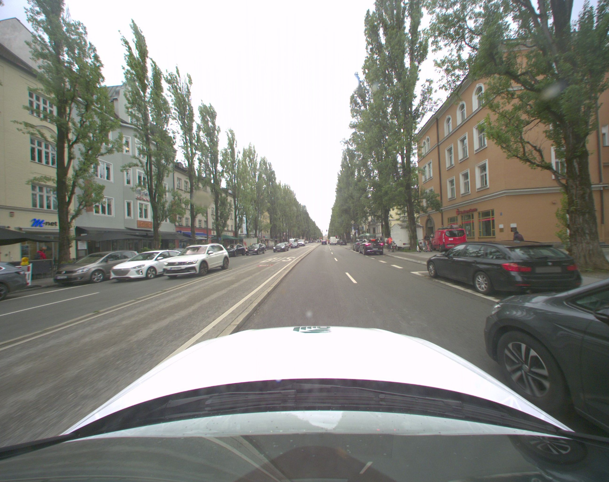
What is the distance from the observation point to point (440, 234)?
2026 cm

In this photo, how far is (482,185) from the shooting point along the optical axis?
22186 mm

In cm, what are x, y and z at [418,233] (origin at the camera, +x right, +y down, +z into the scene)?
(1188, -63, 2475)

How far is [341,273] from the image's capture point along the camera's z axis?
10471 mm

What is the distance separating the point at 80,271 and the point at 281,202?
70.2 m

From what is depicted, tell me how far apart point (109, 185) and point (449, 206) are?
38.7 metres

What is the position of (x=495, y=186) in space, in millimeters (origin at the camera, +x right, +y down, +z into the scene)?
(16560, -4653, 20183)

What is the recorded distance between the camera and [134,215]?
2677 cm

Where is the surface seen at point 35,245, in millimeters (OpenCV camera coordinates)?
(-25501, 519, 21282)

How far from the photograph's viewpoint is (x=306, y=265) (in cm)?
1430

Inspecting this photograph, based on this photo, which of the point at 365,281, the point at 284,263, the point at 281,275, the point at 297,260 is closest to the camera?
the point at 365,281

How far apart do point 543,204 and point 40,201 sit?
41.3 m

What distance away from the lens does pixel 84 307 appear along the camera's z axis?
19.9 ft

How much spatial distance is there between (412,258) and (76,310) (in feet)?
56.0

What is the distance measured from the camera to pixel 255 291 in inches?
261

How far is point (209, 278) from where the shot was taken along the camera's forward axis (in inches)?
378

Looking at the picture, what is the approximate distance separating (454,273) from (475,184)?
20487mm

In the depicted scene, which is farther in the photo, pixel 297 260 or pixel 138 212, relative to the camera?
pixel 138 212

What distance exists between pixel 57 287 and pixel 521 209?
102 ft

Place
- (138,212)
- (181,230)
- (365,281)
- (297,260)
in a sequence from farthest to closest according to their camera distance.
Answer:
(181,230), (138,212), (297,260), (365,281)

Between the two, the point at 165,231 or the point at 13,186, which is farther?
the point at 165,231

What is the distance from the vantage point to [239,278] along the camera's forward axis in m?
9.10

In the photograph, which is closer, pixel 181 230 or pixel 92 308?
pixel 92 308
